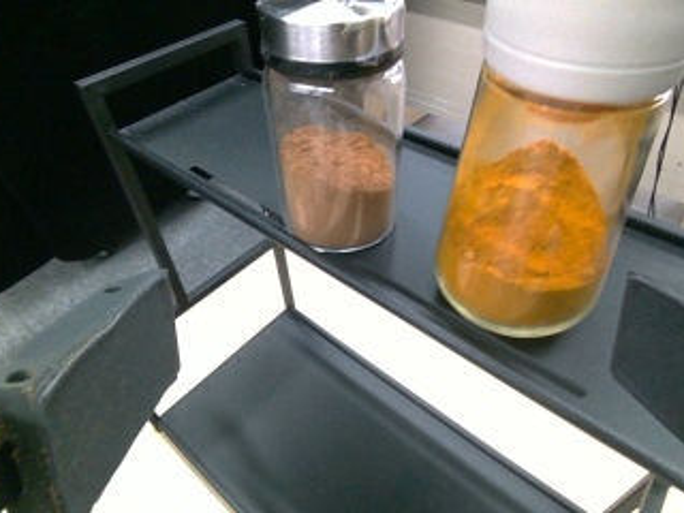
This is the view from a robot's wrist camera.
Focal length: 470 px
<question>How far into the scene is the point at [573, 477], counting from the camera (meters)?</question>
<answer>0.414 meters</answer>
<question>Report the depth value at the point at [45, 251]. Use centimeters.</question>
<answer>136.0 centimeters</answer>
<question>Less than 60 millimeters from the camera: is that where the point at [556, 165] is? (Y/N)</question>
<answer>N</answer>
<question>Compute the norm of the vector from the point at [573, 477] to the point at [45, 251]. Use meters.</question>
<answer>1.444 meters</answer>
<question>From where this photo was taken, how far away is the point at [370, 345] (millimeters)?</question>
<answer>524 millimeters</answer>
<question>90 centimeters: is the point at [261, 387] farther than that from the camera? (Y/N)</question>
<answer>N</answer>
